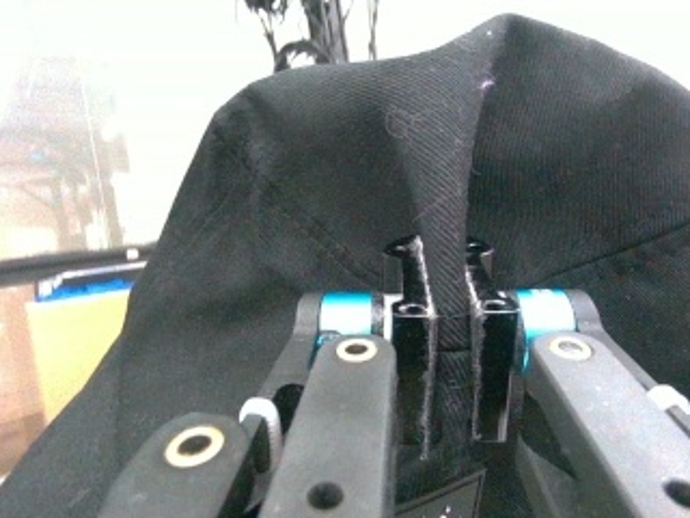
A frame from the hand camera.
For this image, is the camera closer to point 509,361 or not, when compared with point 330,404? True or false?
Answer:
false
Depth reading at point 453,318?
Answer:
3.4 inches
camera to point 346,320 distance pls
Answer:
3.4 inches
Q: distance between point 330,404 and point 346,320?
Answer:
1.0 inches
